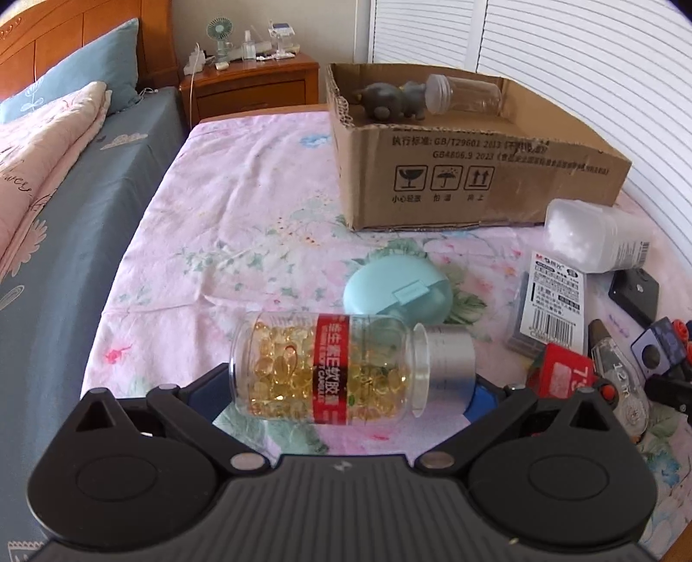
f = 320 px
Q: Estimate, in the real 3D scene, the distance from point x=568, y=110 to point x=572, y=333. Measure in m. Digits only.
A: 0.558
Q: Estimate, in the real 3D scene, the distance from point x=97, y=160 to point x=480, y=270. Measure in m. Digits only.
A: 0.765
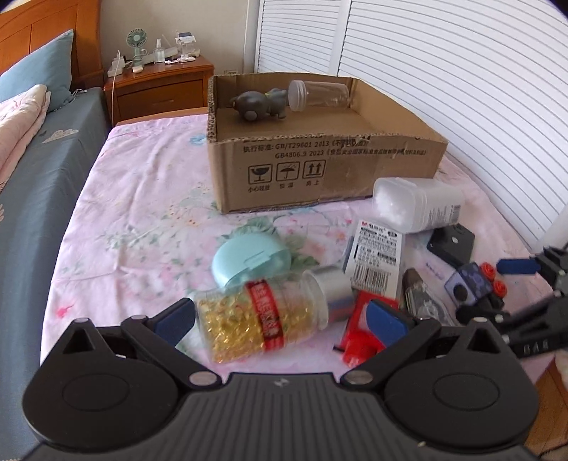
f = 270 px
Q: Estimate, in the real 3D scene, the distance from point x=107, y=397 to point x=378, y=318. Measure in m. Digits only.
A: 0.115
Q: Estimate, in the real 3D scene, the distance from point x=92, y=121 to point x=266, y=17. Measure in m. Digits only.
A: 1.009
